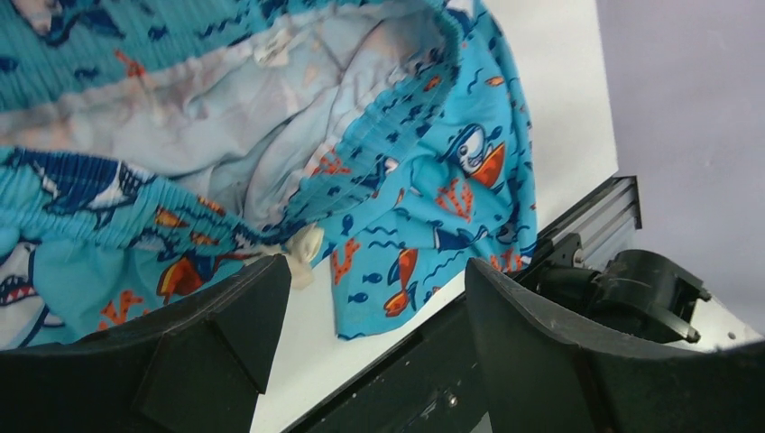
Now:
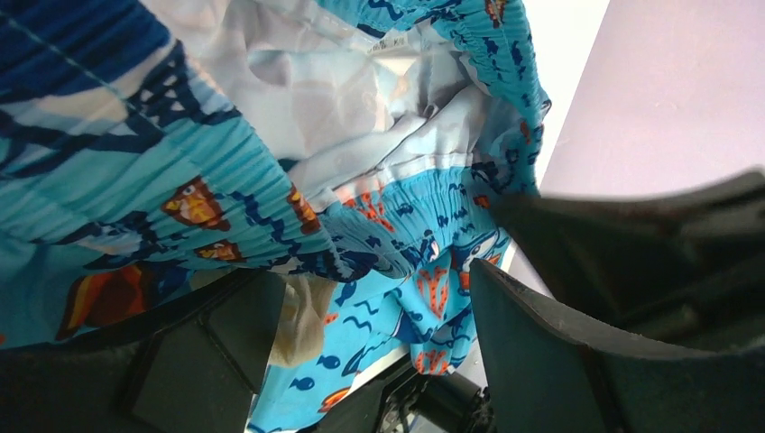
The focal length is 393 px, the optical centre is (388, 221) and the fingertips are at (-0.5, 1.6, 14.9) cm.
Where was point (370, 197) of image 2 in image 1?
[326, 159]
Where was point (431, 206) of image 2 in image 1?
[376, 136]
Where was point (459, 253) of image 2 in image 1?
[452, 161]
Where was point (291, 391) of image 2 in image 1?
[352, 305]
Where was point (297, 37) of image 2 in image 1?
[197, 82]
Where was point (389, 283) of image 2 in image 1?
[383, 206]
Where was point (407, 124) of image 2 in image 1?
[323, 97]
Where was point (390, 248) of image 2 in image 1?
[348, 187]
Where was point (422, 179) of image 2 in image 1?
[358, 125]
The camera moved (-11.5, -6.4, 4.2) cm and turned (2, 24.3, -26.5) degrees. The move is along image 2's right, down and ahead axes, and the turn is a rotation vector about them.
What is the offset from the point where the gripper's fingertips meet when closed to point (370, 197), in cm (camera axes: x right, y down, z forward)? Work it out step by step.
In image 1: (326, 159)
Lens distortion: small
Corrected for the turn = (326, 159) rotated by (-2, -24.3, 26.5) degrees = (178, 98)
Parallax in x = 178 - 370 = -192 px
Pixels from centre = 178 - 388 = -210 px
Depth = (focal length · move right - pixels from centre · move ahead) / parallax = (393 · (-11.5) - (-210) · 4.2) / (-192) = (-4519.5 - (-882)) / (-192) = -3637.5 / (-192) = 18.9 cm
Right of the camera = (x - centre x) · depth / focal length = (370 - 388) · 18.9 / 393 = -0.9 cm
Down from the camera = (y - centre y) · depth / focal length = (197 - 221) · 18.9 / 393 = -1.2 cm
From the fingertips = (right, down, depth) - fingertips = (-0.9, -1.2, 18.9) - (-0.5, 1.6, 14.9) = (-0.4, -2.8, 4.0) cm
Between the fingers? no
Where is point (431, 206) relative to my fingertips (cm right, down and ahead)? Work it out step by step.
In image 1: (376, 136)
Lens distortion: small
Corrected for the turn = (376, 136) rotated by (-2, -24.3, 26.5) degrees = (245, 107)
Parallax in x = 245 - 431 = -186 px
Pixels from centre = 245 - 388 = -143 px
Depth = (focal length · move right - pixels from centre · move ahead) / parallax = (393 · (-11.5) - (-143) · 4.2) / (-186) = (-4519.5 - (-600.6)) / (-186) = -3918.9 / (-186) = 21.1 cm
Right of the camera = (x - centre x) · depth / focal length = (431 - 388) · 21.1 / 393 = 2.3 cm
Down from the camera = (y - centre y) · depth / focal length = (206 - 221) · 21.1 / 393 = -0.8 cm
From the fingertips = (right, down, depth) - fingertips = (2.3, -0.8, 21.1) - (-0.5, 1.6, 14.9) = (2.8, -2.4, 6.2) cm
Between the fingers? no
